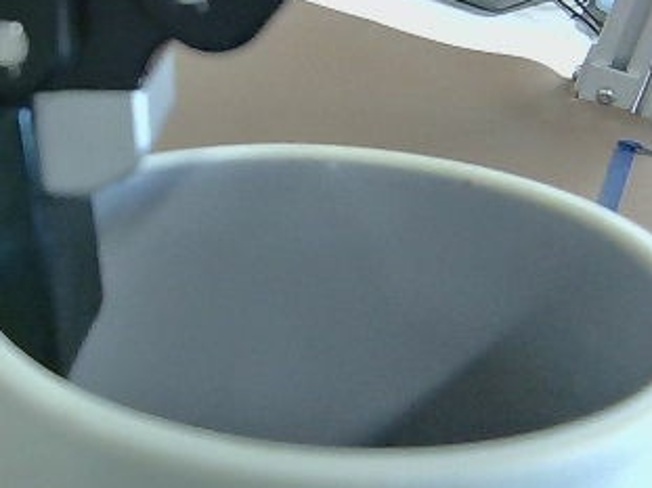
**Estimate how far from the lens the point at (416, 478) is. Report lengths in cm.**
8.7 centimeters.

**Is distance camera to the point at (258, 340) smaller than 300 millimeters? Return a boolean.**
True

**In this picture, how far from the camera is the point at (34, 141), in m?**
0.112 meters.

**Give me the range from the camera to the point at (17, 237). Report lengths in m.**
0.115 meters.

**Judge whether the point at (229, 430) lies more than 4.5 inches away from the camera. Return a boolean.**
True

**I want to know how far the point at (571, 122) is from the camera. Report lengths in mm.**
544 millimeters.

